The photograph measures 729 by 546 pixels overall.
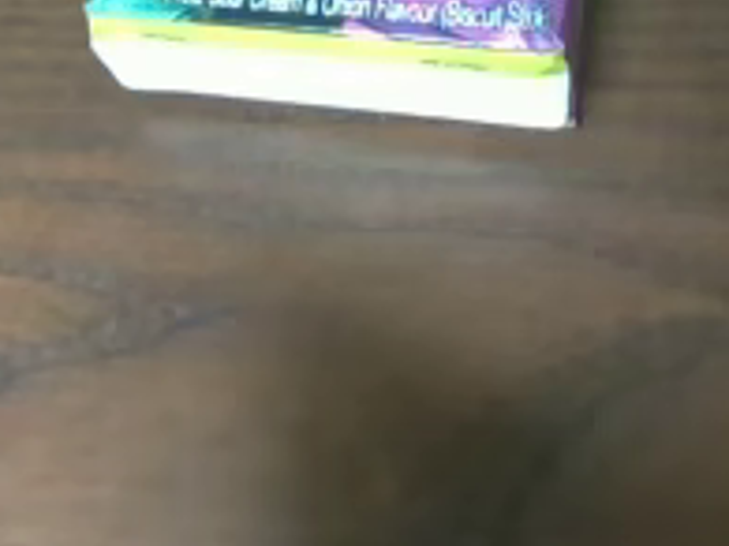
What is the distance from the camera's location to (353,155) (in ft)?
0.660

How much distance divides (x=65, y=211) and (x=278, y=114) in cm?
3.9

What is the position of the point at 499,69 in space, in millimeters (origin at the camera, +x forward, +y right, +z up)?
(179, 20, 31)

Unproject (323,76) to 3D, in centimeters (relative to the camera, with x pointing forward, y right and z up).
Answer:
(18.9, -0.7, 3.1)

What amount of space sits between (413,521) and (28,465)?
0.195ft

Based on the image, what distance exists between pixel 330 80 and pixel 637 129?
1.99 inches

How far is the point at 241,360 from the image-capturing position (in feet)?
0.627

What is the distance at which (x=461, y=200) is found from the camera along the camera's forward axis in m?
0.196

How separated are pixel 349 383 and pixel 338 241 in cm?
2.3

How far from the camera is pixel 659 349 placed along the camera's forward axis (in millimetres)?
184

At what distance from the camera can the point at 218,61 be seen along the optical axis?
19.0cm

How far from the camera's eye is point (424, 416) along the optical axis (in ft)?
0.606

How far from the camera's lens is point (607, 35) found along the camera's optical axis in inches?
8.02

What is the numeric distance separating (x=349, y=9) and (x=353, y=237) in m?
0.037

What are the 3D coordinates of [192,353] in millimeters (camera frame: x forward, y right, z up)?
(192, -27, -12)

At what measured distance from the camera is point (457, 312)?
0.190 metres

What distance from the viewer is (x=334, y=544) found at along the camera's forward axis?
0.590 feet

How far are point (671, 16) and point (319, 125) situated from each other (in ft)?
0.205
